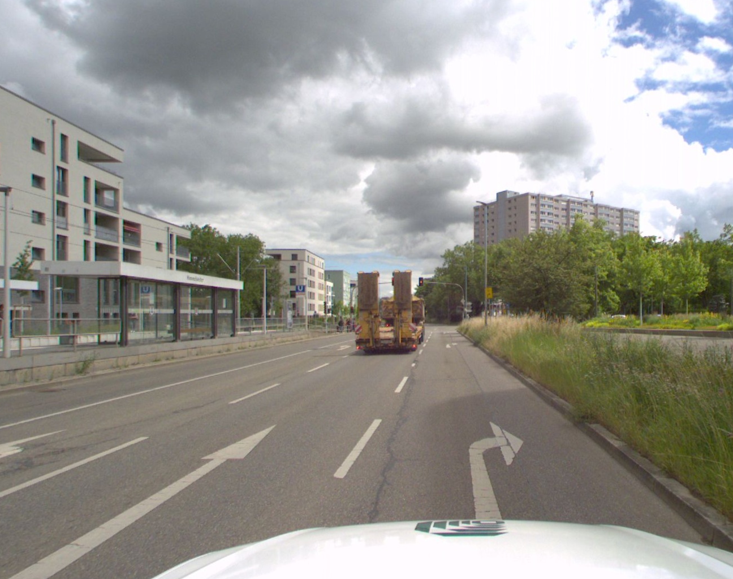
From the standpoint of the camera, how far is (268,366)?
19.6 meters

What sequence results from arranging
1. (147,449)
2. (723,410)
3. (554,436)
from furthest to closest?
(147,449), (554,436), (723,410)

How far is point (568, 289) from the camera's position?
32653 mm

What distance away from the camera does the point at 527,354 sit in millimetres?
12508

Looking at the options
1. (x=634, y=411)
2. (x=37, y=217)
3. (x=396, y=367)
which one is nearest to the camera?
(x=634, y=411)

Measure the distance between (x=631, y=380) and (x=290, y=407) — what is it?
5.72 metres

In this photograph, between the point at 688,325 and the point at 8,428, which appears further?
the point at 688,325

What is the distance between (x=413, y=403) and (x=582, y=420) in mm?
3542

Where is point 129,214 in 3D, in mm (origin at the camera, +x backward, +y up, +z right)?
(-61905, 7557, -23677)

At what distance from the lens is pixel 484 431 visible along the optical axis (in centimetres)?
699

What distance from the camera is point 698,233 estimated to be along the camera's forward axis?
191ft

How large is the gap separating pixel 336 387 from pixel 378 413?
12.9 feet

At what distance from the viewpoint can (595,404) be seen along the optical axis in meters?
6.63

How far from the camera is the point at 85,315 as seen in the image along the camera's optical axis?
54.5m

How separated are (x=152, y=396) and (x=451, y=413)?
6906 millimetres

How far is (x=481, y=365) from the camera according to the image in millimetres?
16587

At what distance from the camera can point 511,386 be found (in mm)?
11354

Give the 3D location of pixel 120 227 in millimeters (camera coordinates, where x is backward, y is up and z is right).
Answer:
(-60028, 6024, -23896)

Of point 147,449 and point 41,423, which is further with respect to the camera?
point 41,423

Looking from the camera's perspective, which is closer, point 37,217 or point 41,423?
point 41,423

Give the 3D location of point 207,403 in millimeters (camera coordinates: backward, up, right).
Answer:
(-10744, -2120, -2840)

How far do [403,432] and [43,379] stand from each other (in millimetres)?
11806

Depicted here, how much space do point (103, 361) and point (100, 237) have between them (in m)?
43.2
